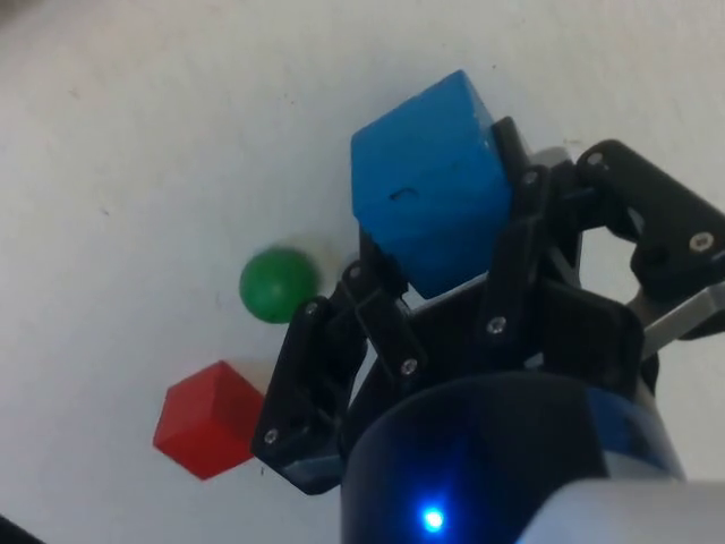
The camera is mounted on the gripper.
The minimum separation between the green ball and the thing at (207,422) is 81 millimetres.
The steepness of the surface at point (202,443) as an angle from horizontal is 1 deg.
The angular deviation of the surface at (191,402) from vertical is 0 deg.
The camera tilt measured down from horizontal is 52 deg.
